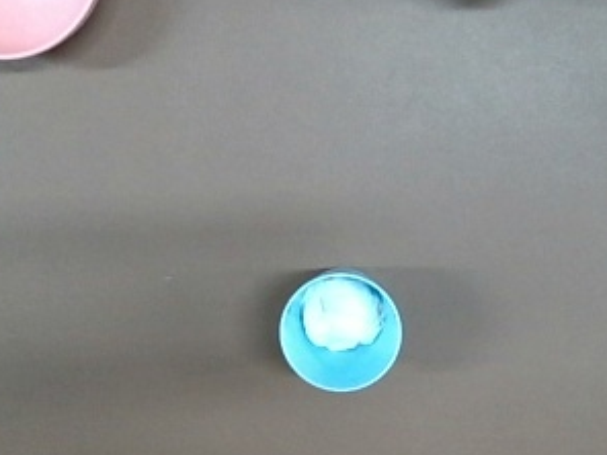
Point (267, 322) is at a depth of 579 millimetres.
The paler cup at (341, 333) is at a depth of 552 millimetres.
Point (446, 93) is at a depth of 549 millimetres.
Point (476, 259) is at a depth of 561 millimetres.
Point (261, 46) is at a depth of 555 millimetres.
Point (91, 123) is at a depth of 570 millimetres.
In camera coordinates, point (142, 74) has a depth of 563 millimetres.
